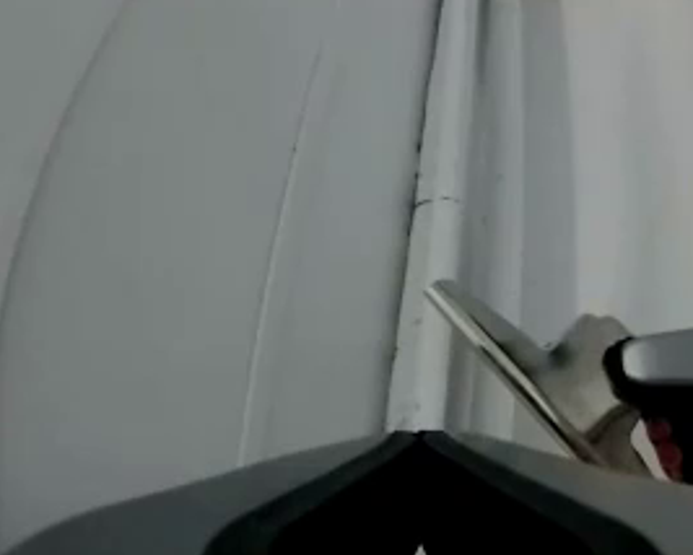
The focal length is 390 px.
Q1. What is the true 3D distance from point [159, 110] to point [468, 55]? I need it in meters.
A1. 0.596 m.

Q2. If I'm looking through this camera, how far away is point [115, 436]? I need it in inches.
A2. 15.5 in.

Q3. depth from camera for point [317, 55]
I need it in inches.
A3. 22.6 in.

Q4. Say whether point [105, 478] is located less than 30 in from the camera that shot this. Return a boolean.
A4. True

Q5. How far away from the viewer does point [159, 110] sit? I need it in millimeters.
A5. 433 mm.

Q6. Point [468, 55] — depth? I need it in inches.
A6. 27.5 in.

